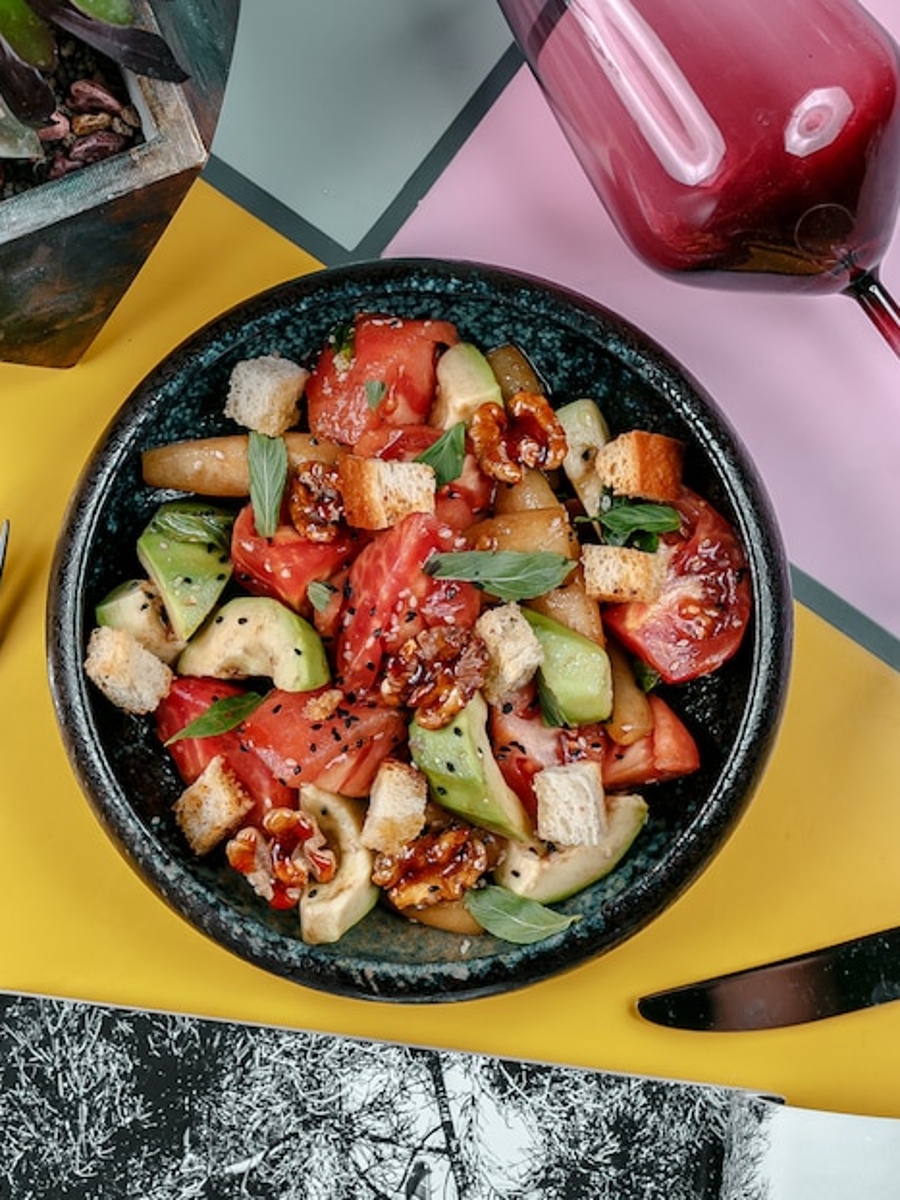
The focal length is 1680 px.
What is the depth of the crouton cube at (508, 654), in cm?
50.3
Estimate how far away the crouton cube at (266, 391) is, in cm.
53.7
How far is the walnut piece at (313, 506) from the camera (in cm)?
52.7
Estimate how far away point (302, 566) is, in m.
0.529
